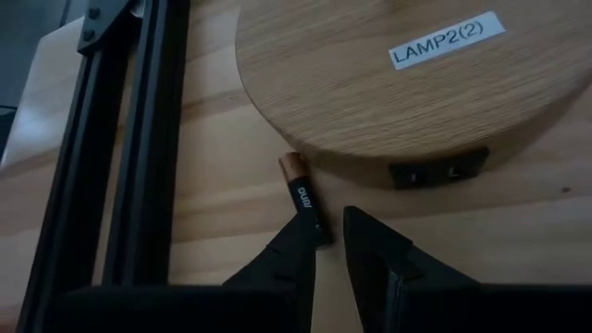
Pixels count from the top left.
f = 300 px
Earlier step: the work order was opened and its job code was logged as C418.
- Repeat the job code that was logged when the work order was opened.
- C418
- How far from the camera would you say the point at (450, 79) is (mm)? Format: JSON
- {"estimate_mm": 89}
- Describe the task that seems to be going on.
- Picking up a battery
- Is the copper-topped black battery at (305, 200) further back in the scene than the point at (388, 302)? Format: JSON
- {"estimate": true}
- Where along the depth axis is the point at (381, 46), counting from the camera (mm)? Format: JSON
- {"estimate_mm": 102}
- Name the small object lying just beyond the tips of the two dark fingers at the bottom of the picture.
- It is a battery with a copper-coloured end.
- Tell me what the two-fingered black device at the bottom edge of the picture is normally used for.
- It is used for gripping and picking up objects.
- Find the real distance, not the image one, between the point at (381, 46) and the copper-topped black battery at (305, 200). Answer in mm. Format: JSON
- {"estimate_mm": 64}
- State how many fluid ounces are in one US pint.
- 16 fluid ounces
